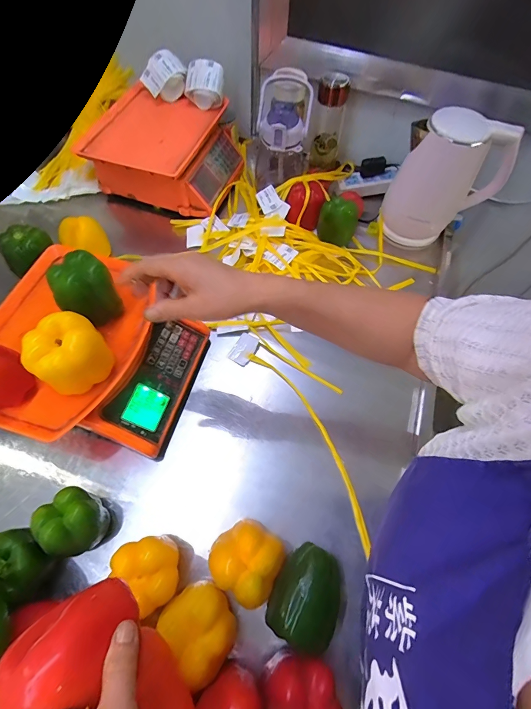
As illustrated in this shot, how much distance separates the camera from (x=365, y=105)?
2.657 ft

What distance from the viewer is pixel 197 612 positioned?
360mm

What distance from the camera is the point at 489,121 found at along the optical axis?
1.960 ft

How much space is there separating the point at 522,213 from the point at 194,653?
1171 mm

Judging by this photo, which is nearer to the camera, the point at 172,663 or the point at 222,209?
the point at 172,663

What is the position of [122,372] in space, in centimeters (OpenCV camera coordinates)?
(-20.2, 2.5, 45.5)

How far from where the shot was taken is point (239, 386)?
804mm

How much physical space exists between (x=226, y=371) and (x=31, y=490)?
434 mm

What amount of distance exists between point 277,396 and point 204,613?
494 mm

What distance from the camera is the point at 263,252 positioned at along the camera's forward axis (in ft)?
2.265

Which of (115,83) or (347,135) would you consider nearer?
(347,135)

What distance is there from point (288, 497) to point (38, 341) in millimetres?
656

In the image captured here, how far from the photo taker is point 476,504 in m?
0.205

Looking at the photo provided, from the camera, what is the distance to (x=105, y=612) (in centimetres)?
26.1

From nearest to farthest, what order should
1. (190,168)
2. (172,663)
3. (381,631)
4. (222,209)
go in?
(381,631) < (172,663) < (190,168) < (222,209)

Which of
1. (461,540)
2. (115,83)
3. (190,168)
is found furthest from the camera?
(115,83)

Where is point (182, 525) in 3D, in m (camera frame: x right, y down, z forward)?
(-0.187, 0.383, 0.727)

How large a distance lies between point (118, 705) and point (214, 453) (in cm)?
57.7

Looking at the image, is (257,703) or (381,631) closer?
(381,631)

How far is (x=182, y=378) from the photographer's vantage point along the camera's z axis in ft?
1.778

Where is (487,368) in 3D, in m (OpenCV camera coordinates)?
(0.165, 0.010, 0.240)

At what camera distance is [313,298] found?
1.130ft

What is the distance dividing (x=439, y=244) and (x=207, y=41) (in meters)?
0.784
